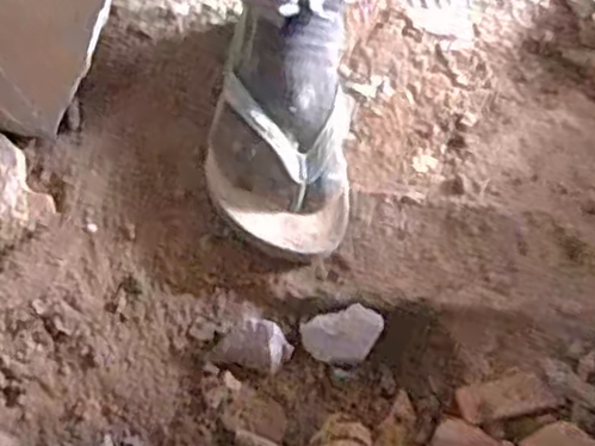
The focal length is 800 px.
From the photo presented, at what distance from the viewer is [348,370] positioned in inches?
23.89

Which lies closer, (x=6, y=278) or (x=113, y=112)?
(x=6, y=278)

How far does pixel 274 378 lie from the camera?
594mm

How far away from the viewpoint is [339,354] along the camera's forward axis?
60.8 cm

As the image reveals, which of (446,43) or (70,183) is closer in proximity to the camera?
(70,183)

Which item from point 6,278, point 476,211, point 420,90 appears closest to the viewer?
point 6,278

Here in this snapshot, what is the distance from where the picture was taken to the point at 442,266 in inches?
25.47

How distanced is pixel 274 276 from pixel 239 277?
2.8 cm

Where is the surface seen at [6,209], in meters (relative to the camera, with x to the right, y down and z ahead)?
(-0.229, -0.011, 0.615)

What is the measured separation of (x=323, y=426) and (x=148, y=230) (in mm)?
210

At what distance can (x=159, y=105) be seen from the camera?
0.704 m

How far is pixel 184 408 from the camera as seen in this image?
0.579 metres

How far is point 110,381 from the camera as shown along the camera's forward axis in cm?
58.8

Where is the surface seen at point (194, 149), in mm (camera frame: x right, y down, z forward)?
(-88, -61, 680)

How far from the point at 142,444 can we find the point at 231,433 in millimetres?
66

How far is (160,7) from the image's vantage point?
77.7 cm

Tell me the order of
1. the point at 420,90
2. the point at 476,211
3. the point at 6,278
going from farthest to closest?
the point at 420,90
the point at 476,211
the point at 6,278

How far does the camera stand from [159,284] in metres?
0.627

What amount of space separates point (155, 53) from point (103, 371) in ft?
1.001

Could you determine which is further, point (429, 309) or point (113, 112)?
point (113, 112)

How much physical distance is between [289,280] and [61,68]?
0.230 meters

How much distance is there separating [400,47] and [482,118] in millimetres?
104

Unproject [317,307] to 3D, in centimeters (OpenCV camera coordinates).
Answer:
(1.4, 6.5, 61.7)
